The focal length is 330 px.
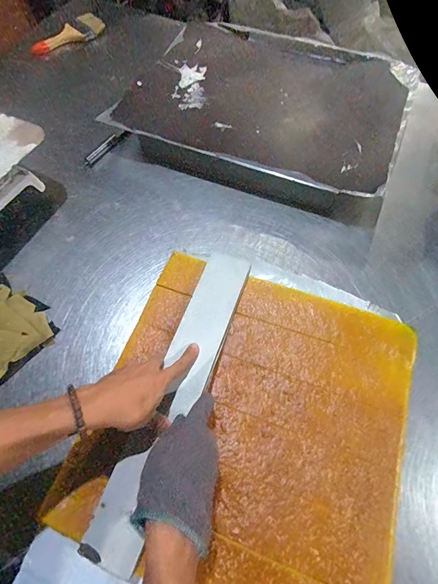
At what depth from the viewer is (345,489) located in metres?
0.419

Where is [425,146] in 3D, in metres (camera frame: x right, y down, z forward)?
(0.445, -0.315, 0.704)

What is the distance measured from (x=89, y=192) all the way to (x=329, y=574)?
731 millimetres

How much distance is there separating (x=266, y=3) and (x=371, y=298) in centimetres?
163.3

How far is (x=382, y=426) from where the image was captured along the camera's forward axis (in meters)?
0.451

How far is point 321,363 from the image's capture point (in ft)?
1.622

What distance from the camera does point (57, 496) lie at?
1.393 feet

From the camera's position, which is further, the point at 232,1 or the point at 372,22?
the point at 372,22

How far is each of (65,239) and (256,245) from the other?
371 millimetres

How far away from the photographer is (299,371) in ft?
1.612

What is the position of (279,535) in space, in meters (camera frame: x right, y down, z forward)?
(0.073, 0.294, 0.394)

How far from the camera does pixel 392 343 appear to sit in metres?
0.497

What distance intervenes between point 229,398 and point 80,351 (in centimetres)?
26.0

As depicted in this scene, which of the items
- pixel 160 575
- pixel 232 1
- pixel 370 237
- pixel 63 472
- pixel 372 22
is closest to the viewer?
pixel 160 575

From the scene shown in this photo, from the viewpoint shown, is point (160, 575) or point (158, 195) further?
point (158, 195)

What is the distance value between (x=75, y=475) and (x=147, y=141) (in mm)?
608

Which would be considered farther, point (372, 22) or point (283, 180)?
point (372, 22)

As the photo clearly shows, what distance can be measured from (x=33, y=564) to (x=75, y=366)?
0.253 metres

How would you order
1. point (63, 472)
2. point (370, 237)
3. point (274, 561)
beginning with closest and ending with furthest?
point (274, 561) → point (63, 472) → point (370, 237)

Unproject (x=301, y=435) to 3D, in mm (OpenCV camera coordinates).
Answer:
(113, 198, 450)

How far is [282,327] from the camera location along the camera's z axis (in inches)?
20.53

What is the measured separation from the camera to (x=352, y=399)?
469mm

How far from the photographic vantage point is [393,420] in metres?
0.454
